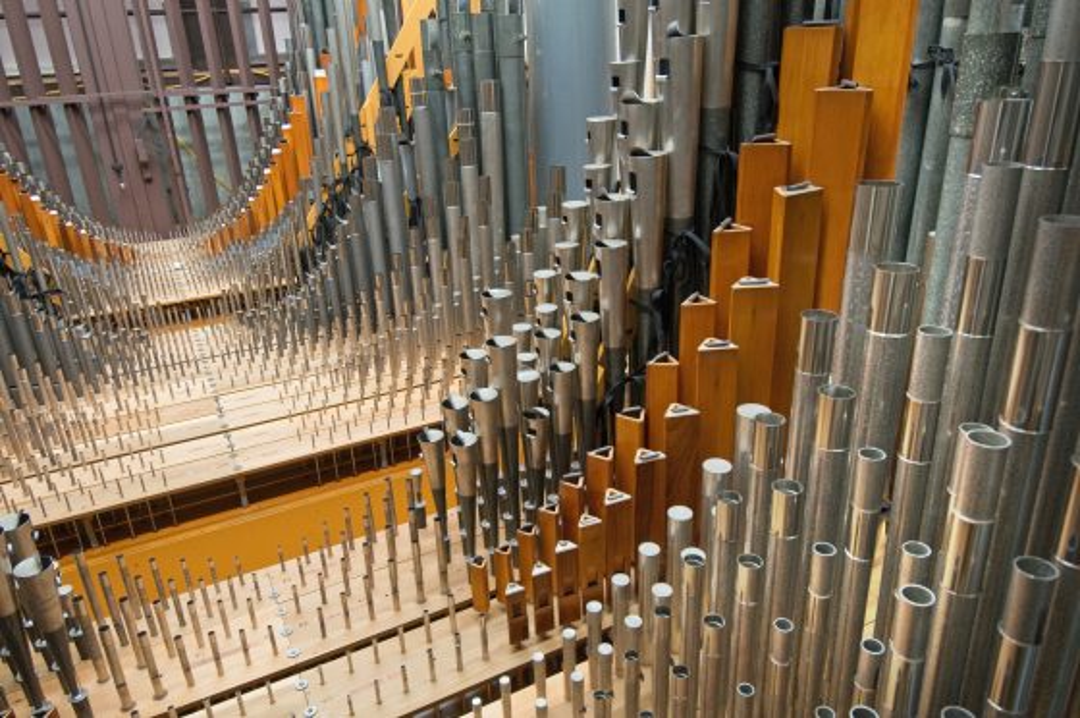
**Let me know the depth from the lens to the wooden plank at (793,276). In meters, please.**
Seen from the camera, the wooden plank at (793,276) lies at a depth of 1.63 m.

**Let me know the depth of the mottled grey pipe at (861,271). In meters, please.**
Seen from the camera, the mottled grey pipe at (861,271) lies at a depth of 1.37 m.

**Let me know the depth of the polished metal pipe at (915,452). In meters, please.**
Seen from the camera, the polished metal pipe at (915,452) lies at a depth of 1.26 m.

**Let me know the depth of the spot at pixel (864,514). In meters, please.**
Seen from the camera, the spot at pixel (864,514) lies at a depth of 1.28 m.

